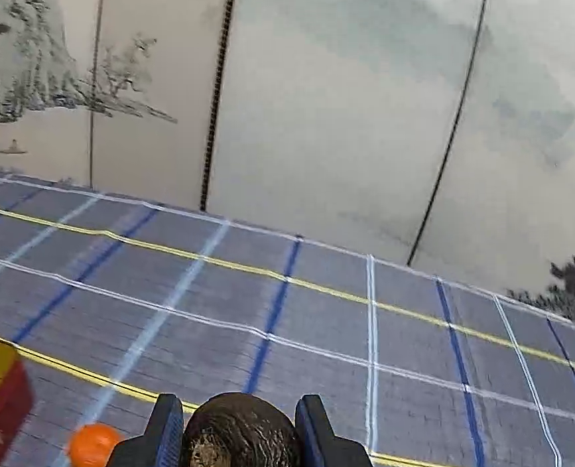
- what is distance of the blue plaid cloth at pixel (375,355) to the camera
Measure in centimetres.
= 38.4
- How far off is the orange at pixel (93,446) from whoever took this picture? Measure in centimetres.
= 20.2
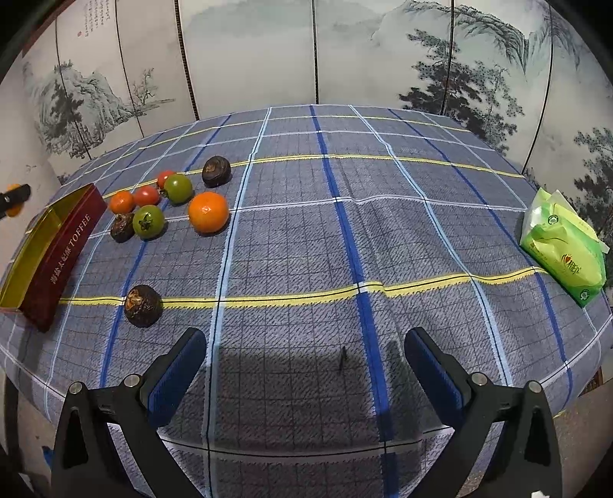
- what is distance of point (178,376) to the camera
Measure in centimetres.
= 7.4
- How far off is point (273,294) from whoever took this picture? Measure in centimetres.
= 17.1
